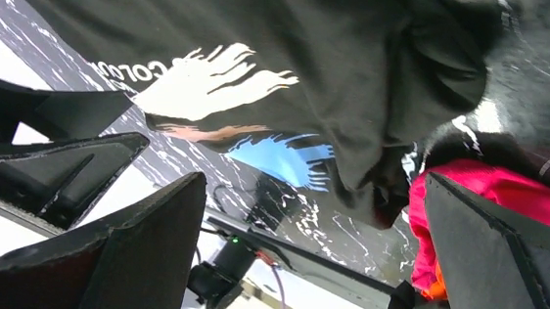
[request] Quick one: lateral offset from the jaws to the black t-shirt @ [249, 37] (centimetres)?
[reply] It's 2.7 centimetres left.
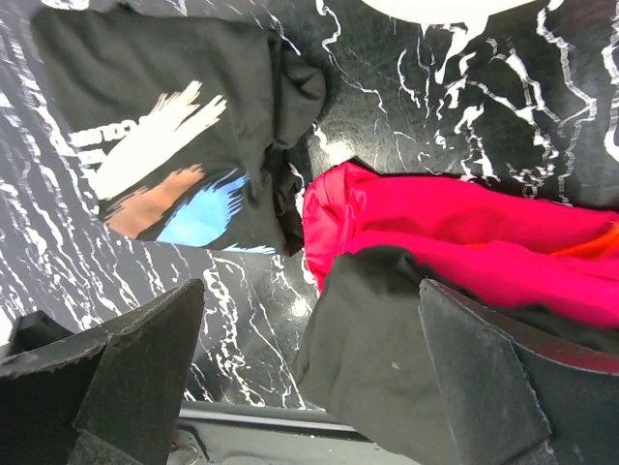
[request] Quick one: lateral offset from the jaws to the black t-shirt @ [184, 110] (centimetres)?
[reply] It's 10.3 centimetres left.
